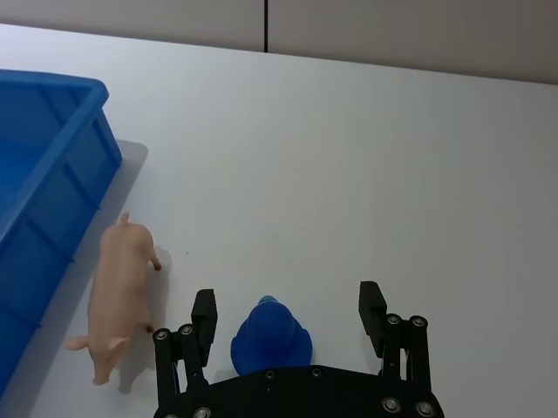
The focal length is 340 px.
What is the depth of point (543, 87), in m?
0.389
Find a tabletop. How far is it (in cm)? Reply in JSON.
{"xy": [392, 158], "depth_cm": 32.4}
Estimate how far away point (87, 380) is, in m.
0.208
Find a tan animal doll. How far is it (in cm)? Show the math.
Position in the image: (119, 293)
Opposite edges: (94, 381), (147, 228)
Span in pixels = √((147 - 94)² + (381 - 228)²) = 162 px
True span ≈ 9.0 cm
Depth = focal length × true span / span in pixels = 340 × 9.0 / 162 = 18.9 cm
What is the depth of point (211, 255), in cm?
26.0
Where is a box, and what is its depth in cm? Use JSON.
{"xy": [53, 173], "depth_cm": 21.3}
